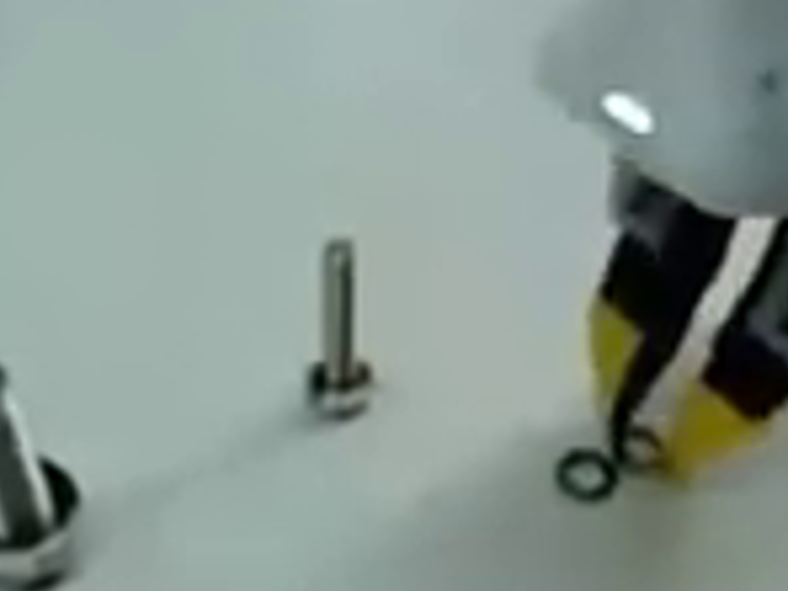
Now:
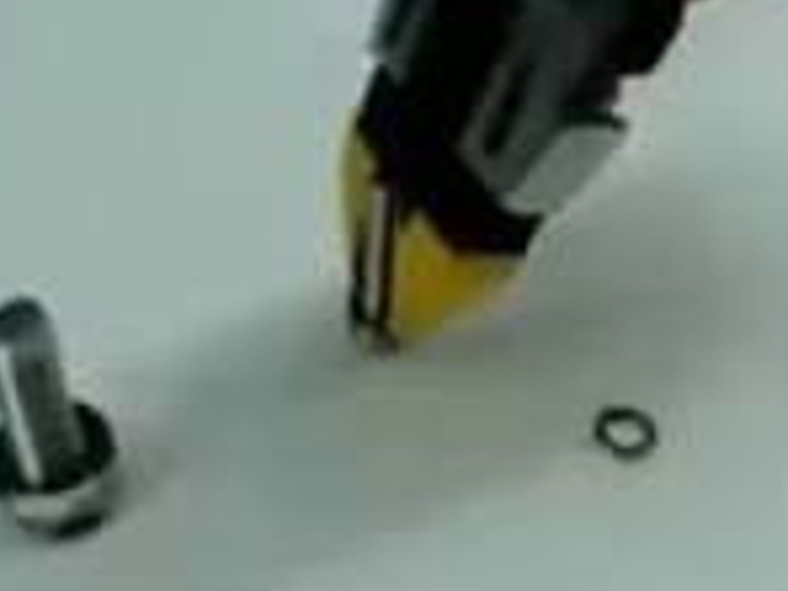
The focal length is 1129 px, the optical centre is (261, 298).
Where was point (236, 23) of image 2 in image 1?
[200, 73]
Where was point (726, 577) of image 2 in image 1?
out of view
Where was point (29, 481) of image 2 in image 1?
out of view
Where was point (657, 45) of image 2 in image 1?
moved
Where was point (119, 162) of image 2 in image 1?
[86, 213]
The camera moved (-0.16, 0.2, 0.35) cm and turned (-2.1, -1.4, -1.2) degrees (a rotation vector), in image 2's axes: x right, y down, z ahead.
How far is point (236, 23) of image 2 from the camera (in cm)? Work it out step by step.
In image 1: (200, 73)
Lens distortion: small
Without the rotation = (200, 73) rotated by (2.1, 1.4, 1.2) degrees = (232, 29)
Disparity in y = 29 - 23 = 6 px, too small to triangulate
Depth: about 48.0 cm
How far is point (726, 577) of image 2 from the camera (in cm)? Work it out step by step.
In image 1: out of view, so can't triangulate
Depth: about 27.8 cm
